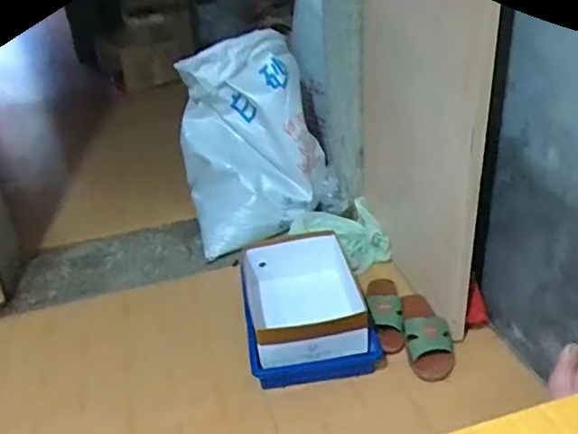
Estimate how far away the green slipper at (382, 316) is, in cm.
116.4
